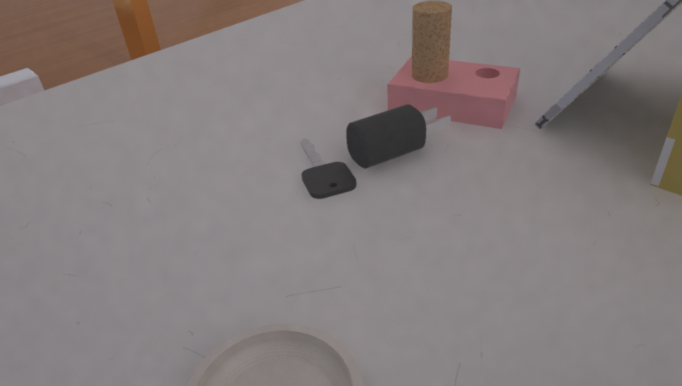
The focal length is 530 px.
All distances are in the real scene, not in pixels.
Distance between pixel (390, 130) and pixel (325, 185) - 4.4 cm
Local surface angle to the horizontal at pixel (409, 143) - 88°
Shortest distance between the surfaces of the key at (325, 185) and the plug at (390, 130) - 0.6 cm
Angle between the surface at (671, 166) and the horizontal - 90°
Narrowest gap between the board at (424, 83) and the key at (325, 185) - 5.8 cm
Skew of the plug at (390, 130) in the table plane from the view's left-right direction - 28°
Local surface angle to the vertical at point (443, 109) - 0°
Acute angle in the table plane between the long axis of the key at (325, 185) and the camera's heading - 17°
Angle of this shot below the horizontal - 37°
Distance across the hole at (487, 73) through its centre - 1.5 cm
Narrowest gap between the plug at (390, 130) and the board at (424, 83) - 1.3 cm
